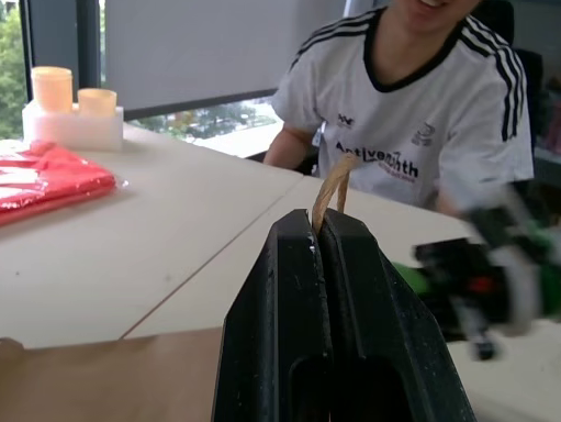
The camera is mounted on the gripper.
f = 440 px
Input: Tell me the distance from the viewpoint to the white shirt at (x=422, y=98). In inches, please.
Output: 30.0 inches.
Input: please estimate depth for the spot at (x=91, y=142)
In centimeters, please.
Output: 64.4 centimeters.
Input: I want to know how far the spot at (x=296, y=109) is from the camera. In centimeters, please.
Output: 94.3 centimeters.
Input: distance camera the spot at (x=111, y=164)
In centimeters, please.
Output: 66.7 centimeters.
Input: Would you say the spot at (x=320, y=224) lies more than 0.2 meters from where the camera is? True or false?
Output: False.
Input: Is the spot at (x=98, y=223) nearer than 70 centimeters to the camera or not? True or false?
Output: True.
